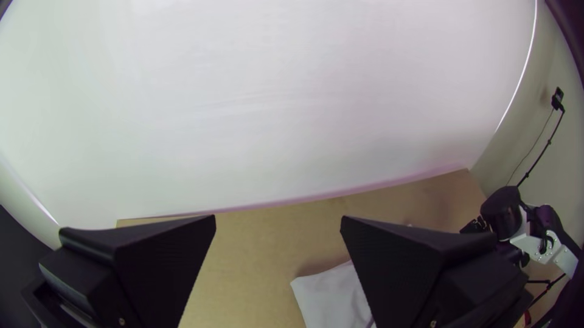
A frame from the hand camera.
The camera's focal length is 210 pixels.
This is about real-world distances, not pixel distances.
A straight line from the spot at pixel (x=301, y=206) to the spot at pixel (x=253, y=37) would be 15 in long.
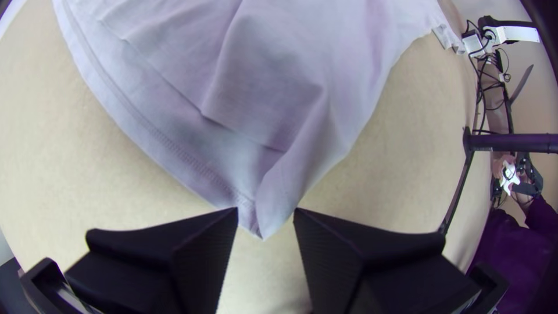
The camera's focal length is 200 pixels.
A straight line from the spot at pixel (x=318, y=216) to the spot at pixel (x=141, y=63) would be 6 in long.
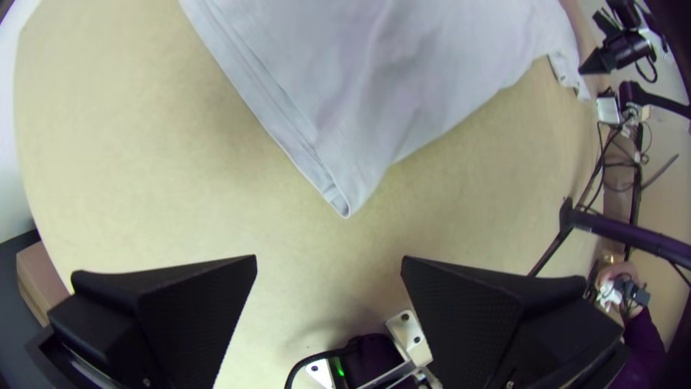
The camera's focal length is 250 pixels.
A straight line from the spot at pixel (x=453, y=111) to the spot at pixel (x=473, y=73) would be 2 in long.
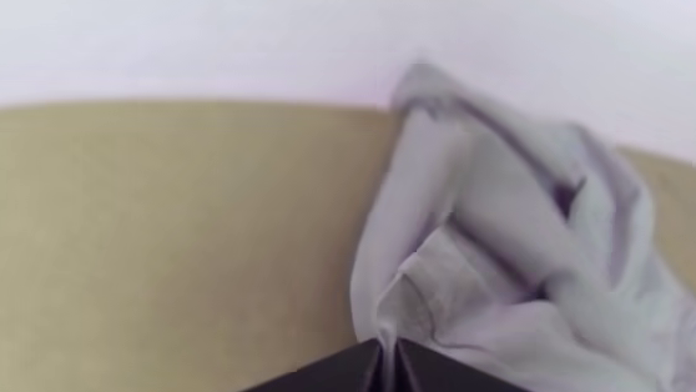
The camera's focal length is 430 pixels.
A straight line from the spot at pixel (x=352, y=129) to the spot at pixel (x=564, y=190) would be 5 in long.
